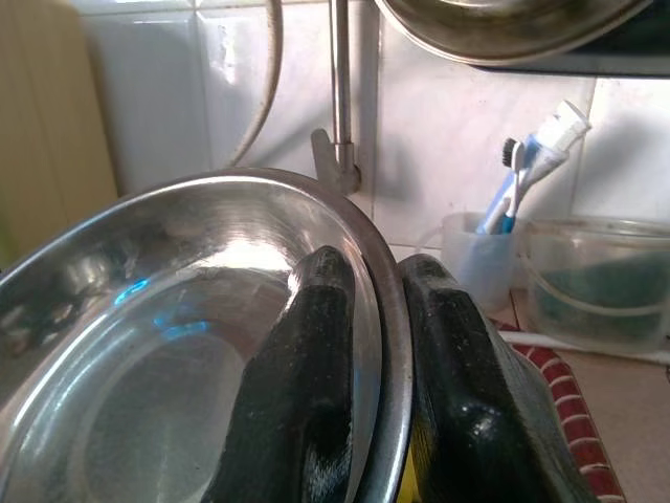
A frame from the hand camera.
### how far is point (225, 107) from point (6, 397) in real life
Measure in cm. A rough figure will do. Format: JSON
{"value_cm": 37}

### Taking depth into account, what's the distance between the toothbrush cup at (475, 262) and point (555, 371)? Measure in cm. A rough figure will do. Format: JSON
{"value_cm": 11}

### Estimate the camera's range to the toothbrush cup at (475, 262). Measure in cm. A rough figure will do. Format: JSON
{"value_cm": 37}

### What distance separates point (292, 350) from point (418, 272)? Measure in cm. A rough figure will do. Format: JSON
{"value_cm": 4}

